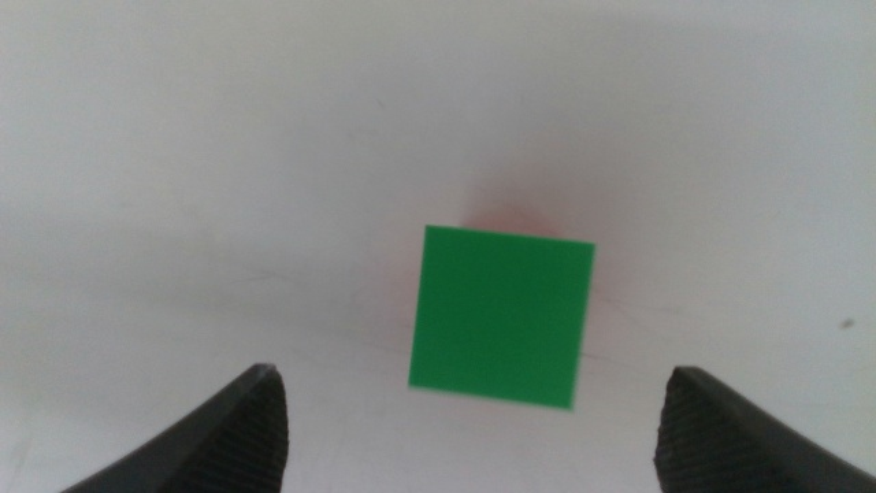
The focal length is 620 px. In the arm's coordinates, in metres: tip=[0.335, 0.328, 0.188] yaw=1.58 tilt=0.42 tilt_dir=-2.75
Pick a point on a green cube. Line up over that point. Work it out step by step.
Green cube: at (503, 318)
Spot straight below the gripper: (496, 360)
Gap right in the picture ≈ 0.001 m
Gap up in the picture ≈ 0.013 m
Picture right, in the arm's axes = (cos(yaw), sin(yaw)) = (cos(1.58), sin(1.58)) = (-0.009, 1.000)
Picture up, in the arm's axes = (-sin(yaw), cos(yaw)) = (-1.000, -0.009)
Move = gap right · picture right + gap up · picture up = 0.001 · (-0.009, 1.000) + 0.013 · (-1.000, -0.009) = (-0.013, 0.001) m
Goal = tip + move = (0.335, 0.328) + (-0.013, 0.001) = (0.322, 0.329) m
Distance to move = √((-0.013)² + 0.001²) = 0.013 m
Already lined up (within 0.02 m)? 0.013 < 0.02, so yes
